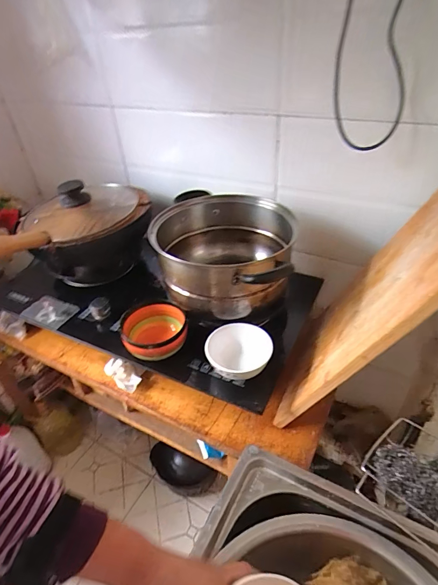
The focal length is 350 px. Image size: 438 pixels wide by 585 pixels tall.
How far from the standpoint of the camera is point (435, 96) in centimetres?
73.2

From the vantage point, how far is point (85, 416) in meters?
1.367

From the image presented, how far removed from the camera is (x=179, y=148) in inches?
33.19

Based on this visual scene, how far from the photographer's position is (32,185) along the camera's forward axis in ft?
3.887

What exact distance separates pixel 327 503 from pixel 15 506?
0.418 meters

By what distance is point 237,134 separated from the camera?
73.9 cm

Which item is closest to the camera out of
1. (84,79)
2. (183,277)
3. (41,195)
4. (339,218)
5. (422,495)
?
(422,495)

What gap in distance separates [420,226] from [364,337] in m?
0.206

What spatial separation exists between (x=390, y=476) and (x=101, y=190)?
0.806 m

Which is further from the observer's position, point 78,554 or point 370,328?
point 370,328

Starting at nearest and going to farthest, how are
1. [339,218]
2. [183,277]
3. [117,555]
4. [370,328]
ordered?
[117,555]
[370,328]
[183,277]
[339,218]

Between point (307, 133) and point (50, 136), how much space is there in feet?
2.522

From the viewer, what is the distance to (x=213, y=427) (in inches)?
25.83

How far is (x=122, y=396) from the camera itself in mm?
724

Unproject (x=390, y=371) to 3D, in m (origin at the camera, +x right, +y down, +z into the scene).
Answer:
(0.401, 0.185, 0.828)

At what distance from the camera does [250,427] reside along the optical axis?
65.3 cm

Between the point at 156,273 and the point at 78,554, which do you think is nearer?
the point at 78,554

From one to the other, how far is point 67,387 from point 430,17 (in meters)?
1.063

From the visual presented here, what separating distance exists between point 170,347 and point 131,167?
1.912 feet

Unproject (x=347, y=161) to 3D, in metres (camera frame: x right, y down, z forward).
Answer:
(0.228, -0.232, 0.629)

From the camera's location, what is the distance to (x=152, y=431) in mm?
837

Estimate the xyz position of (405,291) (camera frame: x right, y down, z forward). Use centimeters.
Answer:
(23.8, -0.2, 45.3)

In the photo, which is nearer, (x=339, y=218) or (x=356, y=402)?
(x=339, y=218)
